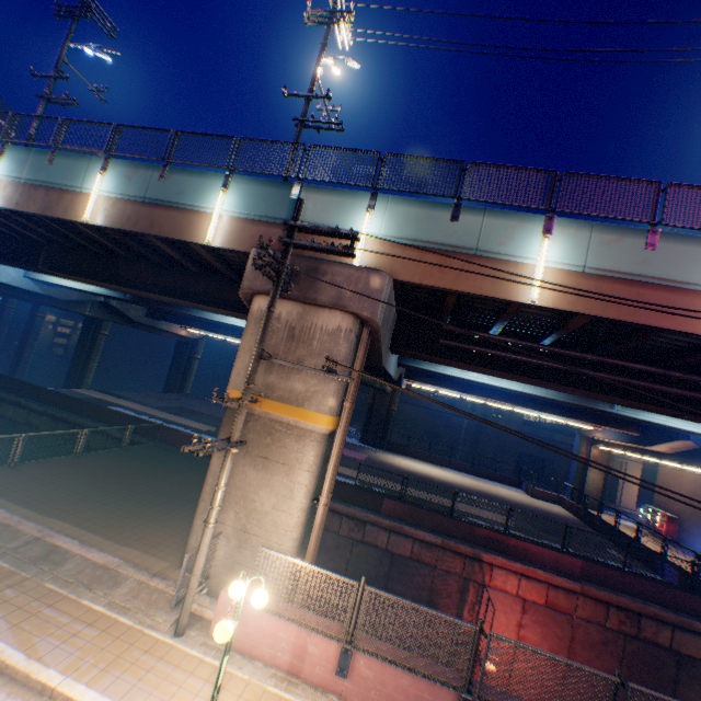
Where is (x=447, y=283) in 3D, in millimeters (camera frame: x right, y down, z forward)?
(2751, -1911, 9945)

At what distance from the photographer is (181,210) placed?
11.9 m

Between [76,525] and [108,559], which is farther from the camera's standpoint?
[76,525]

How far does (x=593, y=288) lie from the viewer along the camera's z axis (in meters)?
9.23

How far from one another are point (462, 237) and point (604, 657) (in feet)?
61.0

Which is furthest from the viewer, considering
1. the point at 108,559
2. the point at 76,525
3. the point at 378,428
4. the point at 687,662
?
the point at 378,428

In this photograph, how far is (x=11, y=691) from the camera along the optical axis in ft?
18.8

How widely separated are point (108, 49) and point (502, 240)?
19657 millimetres

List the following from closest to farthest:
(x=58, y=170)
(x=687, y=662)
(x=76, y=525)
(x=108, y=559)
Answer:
(x=108, y=559) → (x=76, y=525) → (x=58, y=170) → (x=687, y=662)

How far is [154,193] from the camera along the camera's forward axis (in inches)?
480

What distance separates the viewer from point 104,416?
21.1 metres

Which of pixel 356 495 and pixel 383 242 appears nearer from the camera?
pixel 383 242

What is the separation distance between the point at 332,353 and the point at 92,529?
864cm

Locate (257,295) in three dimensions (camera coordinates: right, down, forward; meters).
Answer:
(-2.69, -1.61, 10.19)

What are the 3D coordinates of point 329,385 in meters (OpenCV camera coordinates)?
(-0.57, 0.92, 9.38)

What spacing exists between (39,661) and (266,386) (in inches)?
256

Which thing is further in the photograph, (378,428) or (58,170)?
(378,428)

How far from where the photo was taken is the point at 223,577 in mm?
9164

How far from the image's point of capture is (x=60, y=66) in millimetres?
14914

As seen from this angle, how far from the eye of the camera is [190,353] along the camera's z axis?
44.9 m

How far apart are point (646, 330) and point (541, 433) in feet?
139

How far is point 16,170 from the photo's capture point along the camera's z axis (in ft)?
44.4

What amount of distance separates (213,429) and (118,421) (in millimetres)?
7204
